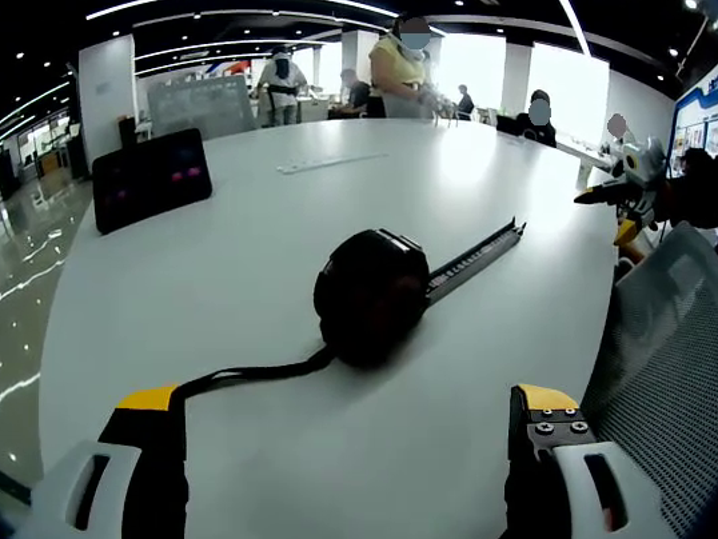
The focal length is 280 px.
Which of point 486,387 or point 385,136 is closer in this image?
point 486,387

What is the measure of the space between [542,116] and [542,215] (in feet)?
6.397

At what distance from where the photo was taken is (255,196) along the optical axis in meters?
0.446

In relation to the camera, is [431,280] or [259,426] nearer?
[259,426]

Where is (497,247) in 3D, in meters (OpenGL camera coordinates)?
(0.176, 0.027, -0.328)

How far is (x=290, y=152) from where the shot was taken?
0.688 m

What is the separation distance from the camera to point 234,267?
290 millimetres

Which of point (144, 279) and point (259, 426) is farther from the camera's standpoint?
point (144, 279)

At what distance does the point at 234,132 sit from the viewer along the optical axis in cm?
101.4

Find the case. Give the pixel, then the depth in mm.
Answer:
(371, 294), 170 mm

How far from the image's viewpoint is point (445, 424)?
16.6 centimetres

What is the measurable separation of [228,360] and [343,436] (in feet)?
0.345

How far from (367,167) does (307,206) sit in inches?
9.56

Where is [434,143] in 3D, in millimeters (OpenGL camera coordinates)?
(265, 441, -895)

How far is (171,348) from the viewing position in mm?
195

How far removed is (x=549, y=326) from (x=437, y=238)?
185 millimetres

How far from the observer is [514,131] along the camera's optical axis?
168.1cm

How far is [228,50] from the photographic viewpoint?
4.360 meters
